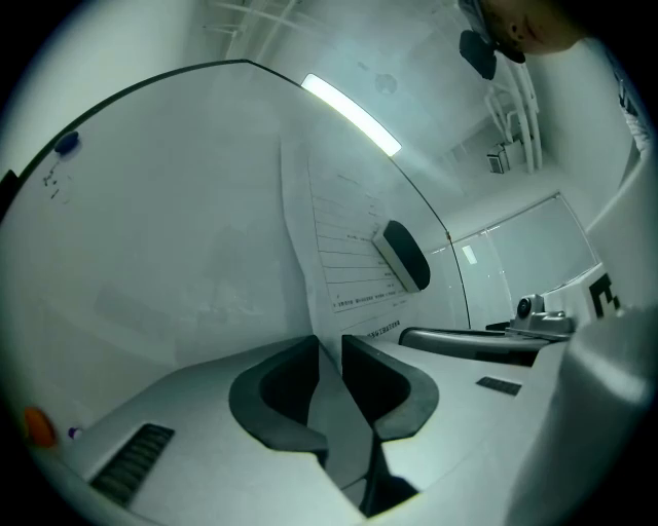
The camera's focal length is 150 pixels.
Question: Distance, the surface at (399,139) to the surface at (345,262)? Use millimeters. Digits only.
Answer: 2759

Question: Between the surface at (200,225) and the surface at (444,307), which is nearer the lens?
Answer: surface at (200,225)

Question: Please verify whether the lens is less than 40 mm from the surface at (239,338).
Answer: no

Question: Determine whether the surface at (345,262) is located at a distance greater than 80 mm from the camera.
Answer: yes

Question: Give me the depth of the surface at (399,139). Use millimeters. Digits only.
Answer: 1895

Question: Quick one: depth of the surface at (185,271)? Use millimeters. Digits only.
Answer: 80

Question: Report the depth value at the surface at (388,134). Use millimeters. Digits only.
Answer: 1276

